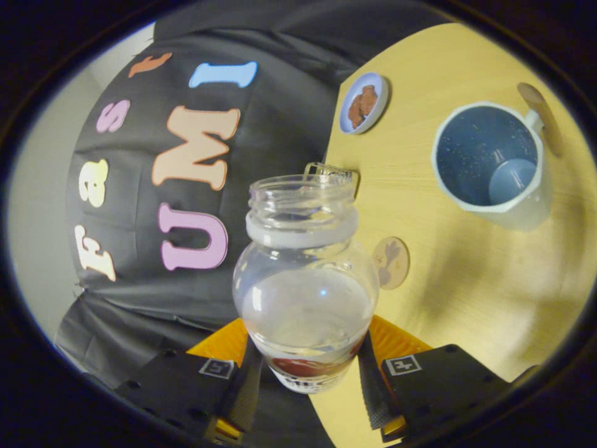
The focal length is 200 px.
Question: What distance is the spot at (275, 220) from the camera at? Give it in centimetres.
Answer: roughly 7.1 centimetres

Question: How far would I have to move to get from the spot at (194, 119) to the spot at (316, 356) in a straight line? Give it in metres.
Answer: roughly 0.817 metres

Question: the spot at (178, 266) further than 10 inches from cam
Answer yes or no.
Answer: yes

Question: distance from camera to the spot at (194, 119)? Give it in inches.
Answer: roughly 22.9 inches

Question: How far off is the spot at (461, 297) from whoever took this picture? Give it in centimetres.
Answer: roughly 12.8 centimetres

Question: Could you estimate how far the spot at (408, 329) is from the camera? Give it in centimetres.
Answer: roughly 17.4 centimetres

